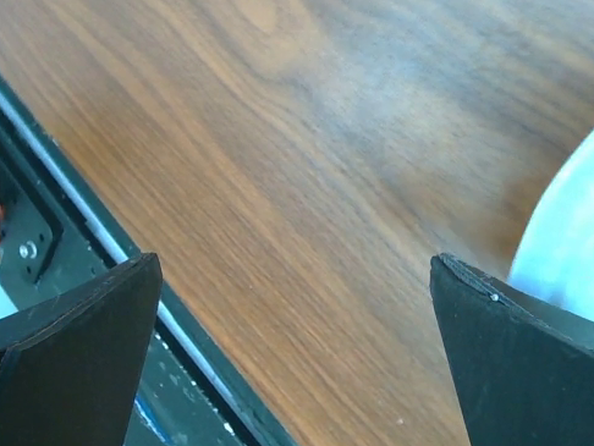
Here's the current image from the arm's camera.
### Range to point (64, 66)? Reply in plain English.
It's 318mm away.

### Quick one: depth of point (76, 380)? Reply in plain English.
It's 95mm away.

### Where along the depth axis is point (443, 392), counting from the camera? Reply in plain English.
Maybe 225mm.

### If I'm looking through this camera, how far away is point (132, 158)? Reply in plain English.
Close to 302mm.

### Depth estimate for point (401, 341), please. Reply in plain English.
That's 230mm.

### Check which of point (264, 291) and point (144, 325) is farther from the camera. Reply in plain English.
point (264, 291)

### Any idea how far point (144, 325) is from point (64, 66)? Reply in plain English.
Approximately 253mm.

